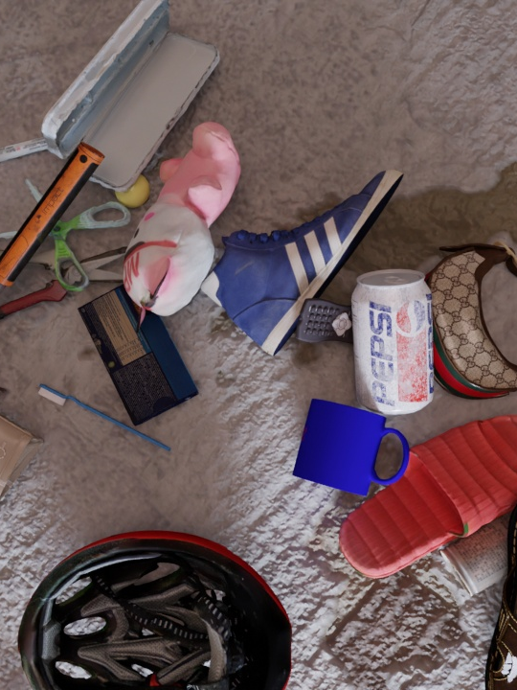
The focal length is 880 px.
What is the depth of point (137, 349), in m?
0.976
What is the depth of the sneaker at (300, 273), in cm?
94.9
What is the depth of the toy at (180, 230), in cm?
93.4
